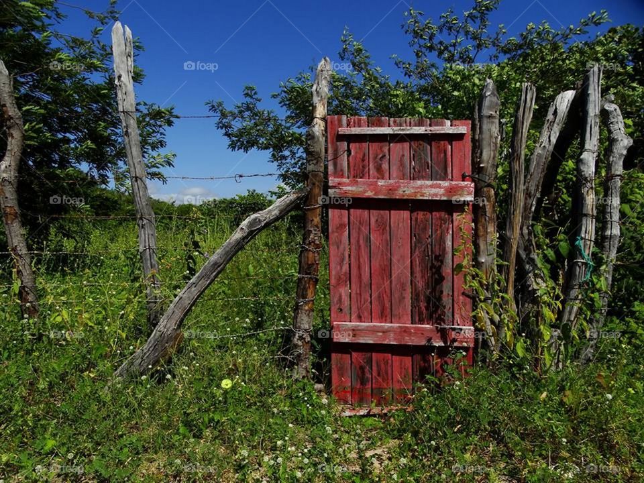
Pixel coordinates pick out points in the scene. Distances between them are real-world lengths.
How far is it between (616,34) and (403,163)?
8814mm

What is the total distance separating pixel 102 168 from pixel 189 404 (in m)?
4.55

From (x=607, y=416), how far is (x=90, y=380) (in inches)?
144

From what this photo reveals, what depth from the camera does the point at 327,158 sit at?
3543 mm

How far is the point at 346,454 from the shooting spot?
2.79 meters

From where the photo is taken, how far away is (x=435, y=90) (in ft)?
28.7

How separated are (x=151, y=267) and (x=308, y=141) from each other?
5.52 feet

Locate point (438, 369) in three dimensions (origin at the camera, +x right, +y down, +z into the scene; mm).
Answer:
(944, 1037, 3525)

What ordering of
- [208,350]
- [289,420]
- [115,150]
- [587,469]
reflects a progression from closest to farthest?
1. [587,469]
2. [289,420]
3. [208,350]
4. [115,150]

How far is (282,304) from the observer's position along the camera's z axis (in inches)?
182

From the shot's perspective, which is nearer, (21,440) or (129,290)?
(21,440)

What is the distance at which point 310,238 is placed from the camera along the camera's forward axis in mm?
3551

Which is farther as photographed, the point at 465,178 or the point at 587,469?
the point at 465,178

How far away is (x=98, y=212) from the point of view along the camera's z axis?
22.5ft

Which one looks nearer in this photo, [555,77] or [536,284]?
[536,284]

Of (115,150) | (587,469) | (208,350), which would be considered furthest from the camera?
(115,150)

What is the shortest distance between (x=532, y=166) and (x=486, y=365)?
66.1 inches

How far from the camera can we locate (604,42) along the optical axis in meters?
8.38

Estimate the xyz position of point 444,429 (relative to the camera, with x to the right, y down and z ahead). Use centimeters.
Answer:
(81, 125, 288)

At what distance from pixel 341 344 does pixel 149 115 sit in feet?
12.9

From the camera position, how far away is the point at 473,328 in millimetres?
3461

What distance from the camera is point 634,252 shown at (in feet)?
12.6

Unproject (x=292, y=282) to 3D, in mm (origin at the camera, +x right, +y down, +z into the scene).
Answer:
(-363, 502, 5289)
